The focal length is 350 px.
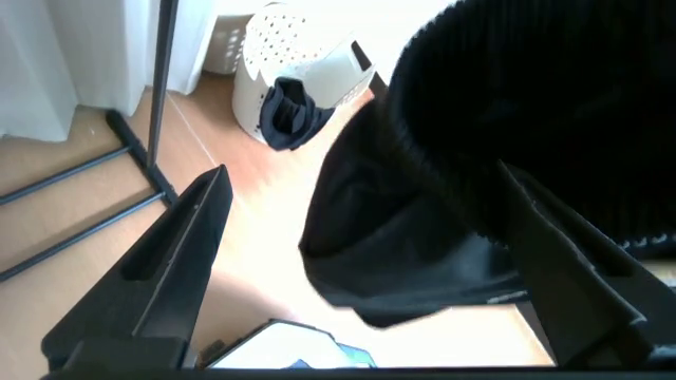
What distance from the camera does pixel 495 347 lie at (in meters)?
1.344

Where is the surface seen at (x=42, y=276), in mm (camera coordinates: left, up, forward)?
(690, -200, 808)

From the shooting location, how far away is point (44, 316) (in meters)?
0.783

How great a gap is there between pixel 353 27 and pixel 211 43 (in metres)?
0.473

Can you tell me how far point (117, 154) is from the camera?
0.972 m

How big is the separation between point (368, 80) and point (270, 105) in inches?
15.08

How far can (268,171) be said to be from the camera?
1192mm

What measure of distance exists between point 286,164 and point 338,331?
59.0cm

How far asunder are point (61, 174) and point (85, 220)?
0.441ft

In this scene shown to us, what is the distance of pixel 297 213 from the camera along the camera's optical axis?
1.177 metres

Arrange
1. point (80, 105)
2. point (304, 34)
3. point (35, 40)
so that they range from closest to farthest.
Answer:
1. point (35, 40)
2. point (80, 105)
3. point (304, 34)

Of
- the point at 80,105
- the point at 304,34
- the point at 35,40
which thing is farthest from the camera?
the point at 304,34

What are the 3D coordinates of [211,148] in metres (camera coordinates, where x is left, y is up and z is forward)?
(0.403, 0.141, 1.127)

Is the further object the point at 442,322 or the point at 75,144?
the point at 442,322

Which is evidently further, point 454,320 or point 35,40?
point 454,320

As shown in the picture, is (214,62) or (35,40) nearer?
(35,40)

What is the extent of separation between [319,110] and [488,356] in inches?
44.10

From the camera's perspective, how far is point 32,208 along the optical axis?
0.846 metres

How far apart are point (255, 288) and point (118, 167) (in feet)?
1.706

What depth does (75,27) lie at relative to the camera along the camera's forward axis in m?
0.689

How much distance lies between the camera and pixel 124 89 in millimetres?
901

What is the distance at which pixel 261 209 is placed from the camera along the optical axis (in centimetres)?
112.5

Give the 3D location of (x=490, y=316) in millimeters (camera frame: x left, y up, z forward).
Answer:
(-635, -511, 1402)
